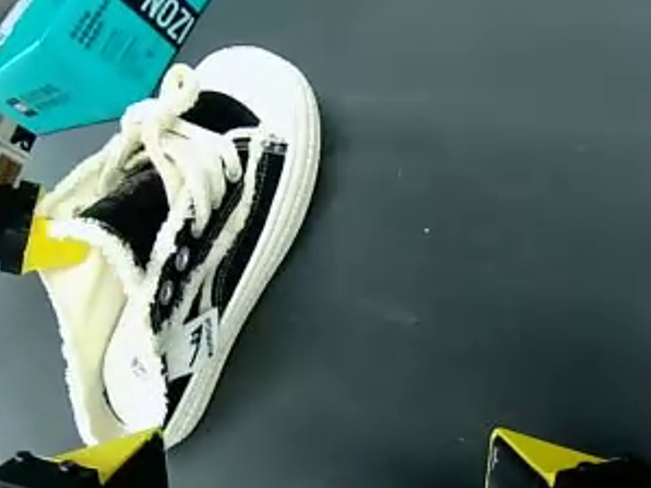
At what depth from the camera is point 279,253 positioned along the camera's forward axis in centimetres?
25.4

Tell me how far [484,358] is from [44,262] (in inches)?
8.82

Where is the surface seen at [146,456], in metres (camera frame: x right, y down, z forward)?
(-0.039, 0.046, 0.087)

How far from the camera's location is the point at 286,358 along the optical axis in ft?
0.843

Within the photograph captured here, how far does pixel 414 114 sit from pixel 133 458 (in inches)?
10.00

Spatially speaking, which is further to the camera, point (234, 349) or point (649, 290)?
point (234, 349)

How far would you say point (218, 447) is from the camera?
254mm

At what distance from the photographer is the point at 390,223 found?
25.8 centimetres

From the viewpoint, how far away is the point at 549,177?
0.221 m

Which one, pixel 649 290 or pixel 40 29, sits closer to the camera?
pixel 649 290

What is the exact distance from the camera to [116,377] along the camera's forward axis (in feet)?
0.733

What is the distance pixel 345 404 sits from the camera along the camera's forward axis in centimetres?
22.9

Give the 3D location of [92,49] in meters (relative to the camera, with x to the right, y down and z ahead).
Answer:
(-0.233, -0.199, 0.389)

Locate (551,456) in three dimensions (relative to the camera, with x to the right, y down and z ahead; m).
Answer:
(0.048, 0.044, 0.081)

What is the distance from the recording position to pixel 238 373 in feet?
0.881

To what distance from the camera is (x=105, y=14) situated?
39.0cm

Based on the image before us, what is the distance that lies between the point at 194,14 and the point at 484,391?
0.505 meters

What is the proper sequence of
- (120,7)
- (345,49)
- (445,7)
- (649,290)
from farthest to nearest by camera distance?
(120,7) > (345,49) > (445,7) > (649,290)

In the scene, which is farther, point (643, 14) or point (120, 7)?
point (120, 7)

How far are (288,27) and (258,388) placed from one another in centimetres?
31.3

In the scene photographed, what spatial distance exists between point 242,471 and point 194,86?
218 millimetres

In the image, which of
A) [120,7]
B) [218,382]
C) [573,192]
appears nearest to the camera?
[573,192]

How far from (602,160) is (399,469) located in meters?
0.190
